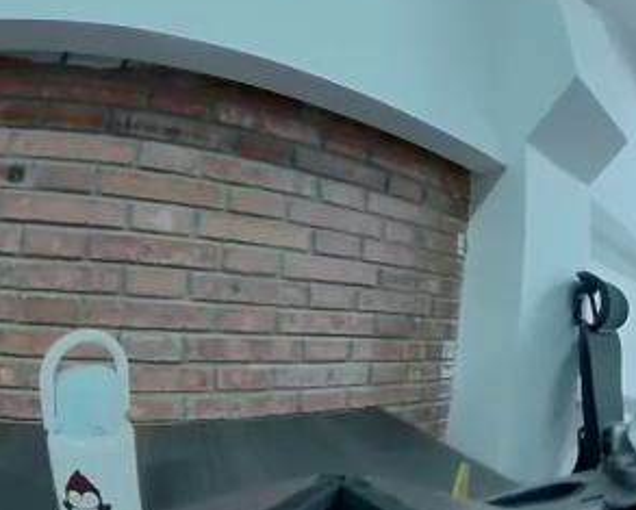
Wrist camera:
Input: Estimate the true distance between pixel x=519, y=246 and pixel x=634, y=328. Give it in mm. A rough figure will do.
Output: 1844 mm.
Input: Would pixel x=252, y=476 be farther from the viewpoint than pixel x=157, y=235? Reply YES or NO.
Output: NO.
Input: Give me the depth of pixel x=352, y=426. Give it in mm. A rough figure will do.
Output: 601 mm.
Input: Tell which is farther away: pixel x=634, y=328 or pixel x=68, y=302.
Output: Pixel x=634, y=328.
Input: What is the Euclidean distance between pixel x=68, y=302 and pixel x=172, y=463 in mm? A rough figure will do.
Output: 330 mm.
Input: Pixel x=172, y=463 is less than 190 mm from camera, true? Reply YES or NO.
Output: NO.
Input: please estimate depth for pixel x=519, y=246
Give it in mm. A rough figure will do.
Output: 737 mm.
